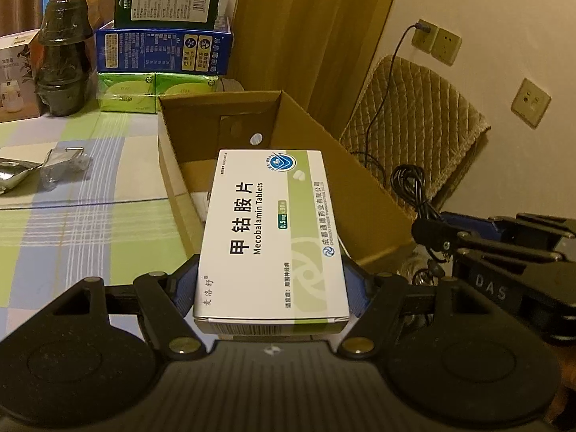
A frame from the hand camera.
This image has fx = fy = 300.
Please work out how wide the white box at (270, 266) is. 0.067 m
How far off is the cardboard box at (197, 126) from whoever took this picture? 0.456 m
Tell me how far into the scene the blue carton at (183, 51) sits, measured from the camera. 0.515 m
